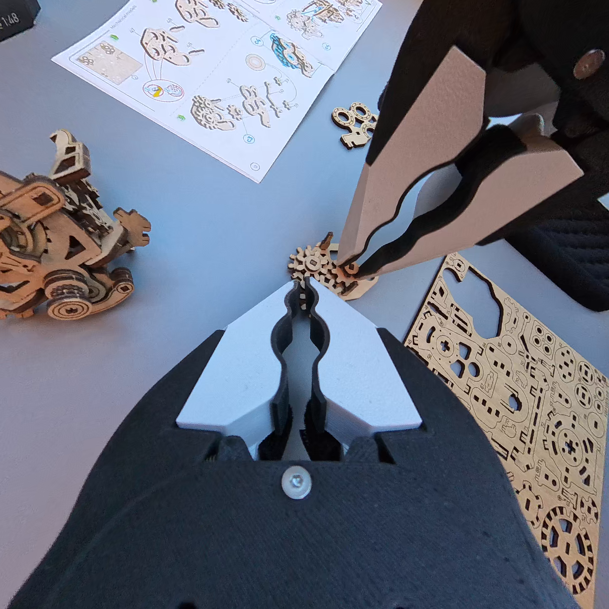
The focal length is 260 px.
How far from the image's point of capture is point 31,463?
4.09 inches

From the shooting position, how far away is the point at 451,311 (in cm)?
19.1

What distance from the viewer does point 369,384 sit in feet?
0.244

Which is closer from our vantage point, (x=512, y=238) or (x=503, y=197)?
(x=503, y=197)

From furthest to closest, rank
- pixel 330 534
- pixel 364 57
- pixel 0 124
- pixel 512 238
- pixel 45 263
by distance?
pixel 364 57
pixel 512 238
pixel 0 124
pixel 45 263
pixel 330 534

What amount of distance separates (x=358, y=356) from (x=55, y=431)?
5.18 inches

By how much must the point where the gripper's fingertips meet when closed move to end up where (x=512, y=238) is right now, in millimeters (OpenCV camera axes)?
(189, -46, 79)

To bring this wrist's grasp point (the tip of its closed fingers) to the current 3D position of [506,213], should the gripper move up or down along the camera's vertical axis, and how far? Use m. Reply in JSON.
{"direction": "up", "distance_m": 0.024}

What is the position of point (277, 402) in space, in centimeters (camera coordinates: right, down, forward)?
(-0.7, 2.7, 7.1)

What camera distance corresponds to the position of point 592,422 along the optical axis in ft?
0.654

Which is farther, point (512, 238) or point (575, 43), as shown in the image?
point (512, 238)

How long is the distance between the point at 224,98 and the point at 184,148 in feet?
0.185

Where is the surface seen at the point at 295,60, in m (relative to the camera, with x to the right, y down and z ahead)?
(-0.007, -0.206, 0.216)

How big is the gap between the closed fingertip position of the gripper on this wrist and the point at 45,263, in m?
0.112

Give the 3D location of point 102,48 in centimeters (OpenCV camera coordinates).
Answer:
(-13.3, -16.9, 16.8)

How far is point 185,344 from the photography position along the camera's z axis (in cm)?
13.3

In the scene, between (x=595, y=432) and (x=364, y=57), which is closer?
(x=595, y=432)

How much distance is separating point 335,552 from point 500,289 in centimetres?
23.8

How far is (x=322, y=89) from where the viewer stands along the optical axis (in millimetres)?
223

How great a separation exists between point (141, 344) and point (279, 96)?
8.11 inches

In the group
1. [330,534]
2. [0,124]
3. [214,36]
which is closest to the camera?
[330,534]

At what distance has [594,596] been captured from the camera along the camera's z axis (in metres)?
0.158

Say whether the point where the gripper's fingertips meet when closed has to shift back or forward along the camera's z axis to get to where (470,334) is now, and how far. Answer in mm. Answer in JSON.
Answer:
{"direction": "forward", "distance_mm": 37}

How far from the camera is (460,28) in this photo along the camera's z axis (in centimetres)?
7.4

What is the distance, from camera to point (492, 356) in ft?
0.623

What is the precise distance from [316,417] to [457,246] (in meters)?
0.105
